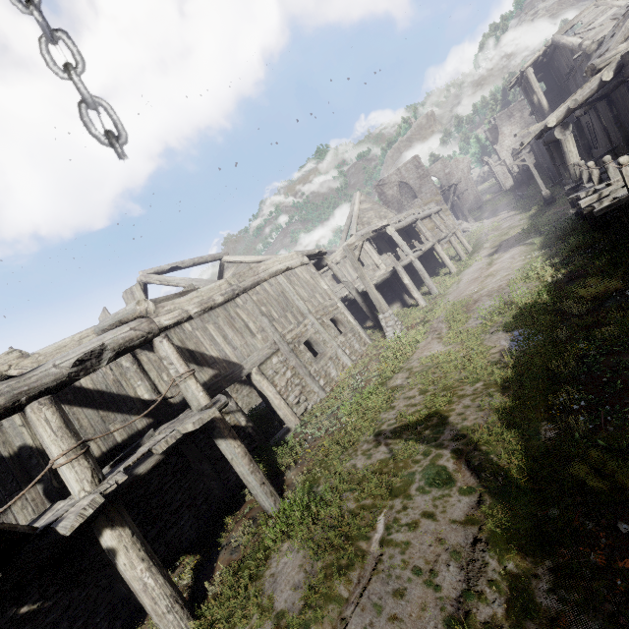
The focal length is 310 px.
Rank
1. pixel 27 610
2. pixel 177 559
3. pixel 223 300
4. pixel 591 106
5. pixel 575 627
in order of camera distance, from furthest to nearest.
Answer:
pixel 591 106, pixel 223 300, pixel 177 559, pixel 27 610, pixel 575 627

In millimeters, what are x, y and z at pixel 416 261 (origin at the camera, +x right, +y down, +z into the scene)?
(6267, -3239, 19375)

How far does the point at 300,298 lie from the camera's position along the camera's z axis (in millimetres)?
13859

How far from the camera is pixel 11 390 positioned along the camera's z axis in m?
4.83

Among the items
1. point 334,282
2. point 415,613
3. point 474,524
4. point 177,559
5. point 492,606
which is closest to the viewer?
point 492,606

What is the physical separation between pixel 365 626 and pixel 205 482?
19.1ft

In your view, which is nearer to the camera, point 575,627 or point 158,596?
point 575,627

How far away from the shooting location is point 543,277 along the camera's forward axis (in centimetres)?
1056

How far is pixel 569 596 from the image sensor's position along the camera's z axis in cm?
282

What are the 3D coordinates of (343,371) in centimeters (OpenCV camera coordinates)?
(125, 243, 1354)

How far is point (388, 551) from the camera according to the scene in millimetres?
4078

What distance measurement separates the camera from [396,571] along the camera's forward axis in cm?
377

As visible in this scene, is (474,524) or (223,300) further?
(223,300)

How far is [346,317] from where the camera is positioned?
1559 cm

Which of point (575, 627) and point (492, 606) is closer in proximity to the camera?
point (575, 627)

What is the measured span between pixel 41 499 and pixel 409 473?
6994mm

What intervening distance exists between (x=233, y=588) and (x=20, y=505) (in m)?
4.40

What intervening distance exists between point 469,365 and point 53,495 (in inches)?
357

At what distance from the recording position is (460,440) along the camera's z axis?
17.2ft

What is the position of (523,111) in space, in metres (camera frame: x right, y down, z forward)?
(32.39, -31.48, 48.78)

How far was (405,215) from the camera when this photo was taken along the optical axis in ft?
73.4

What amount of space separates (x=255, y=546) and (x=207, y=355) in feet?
17.8

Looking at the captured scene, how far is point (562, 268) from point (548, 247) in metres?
4.95
